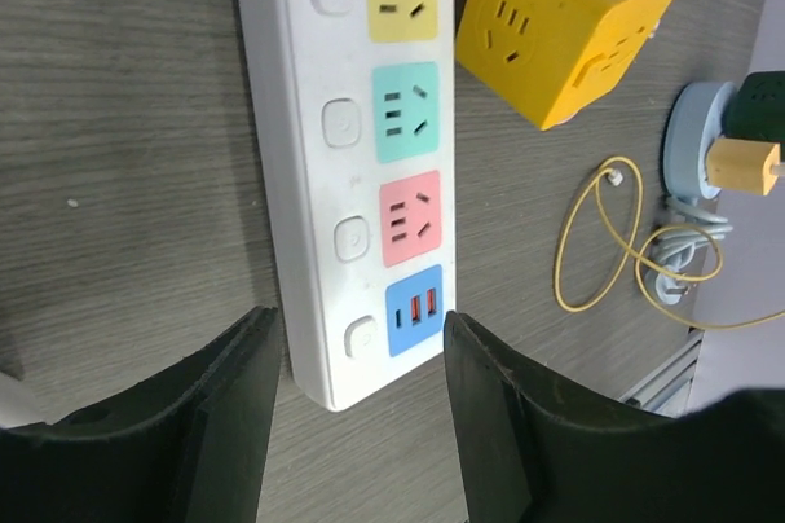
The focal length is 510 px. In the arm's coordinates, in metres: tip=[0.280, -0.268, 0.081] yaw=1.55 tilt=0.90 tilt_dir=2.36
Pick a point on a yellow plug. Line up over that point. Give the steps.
Yellow plug: at (559, 18)
Spot straight below the gripper: (250, 273)
Error right in the picture ≈ 0.098 m
Error up in the picture ≈ 0.094 m
Picture right, in the arm's axes = (cos(yaw), sin(yaw)) = (cos(1.55), sin(1.55)) = (0.021, 1.000)
Picture up, in the arm's axes = (-sin(yaw), cos(yaw)) = (-1.000, 0.021)
Move = error right · picture right + error up · picture up = 0.098 · (0.021, 1.000) + 0.094 · (-1.000, 0.021) = (-0.092, 0.100) m
Goal = tip + move = (0.280, -0.268) + (-0.092, 0.100) = (0.188, -0.168) m
Distance to move = √((-0.092)² + 0.100²) = 0.136 m
Lined up before the move (within 0.02 m)? 0.136 ≥ 0.02, so no
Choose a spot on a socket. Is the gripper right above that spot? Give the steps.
Socket: at (406, 88)
Spot straight below the gripper: (250, 273)
Error right in the picture ≈ 0.051 m
Error up in the picture ≈ 0.069 m
Picture right, in the arm's axes = (cos(yaw), sin(yaw)) = (cos(1.55), sin(1.55)) = (0.021, 1.000)
Picture up, in the arm's axes = (-sin(yaw), cos(yaw)) = (-1.000, 0.021)
Move = error right · picture right + error up · picture up = 0.051 · (0.021, 1.000) + 0.069 · (-1.000, 0.021) = (-0.068, 0.052) m
Goal = tip + move = (0.280, -0.268) + (-0.068, 0.052) = (0.212, -0.216) m
Distance to move = √((-0.068)² + 0.052²) = 0.086 m
Lined up (within 0.02 m)? 0.086 ≥ 0.02, so no
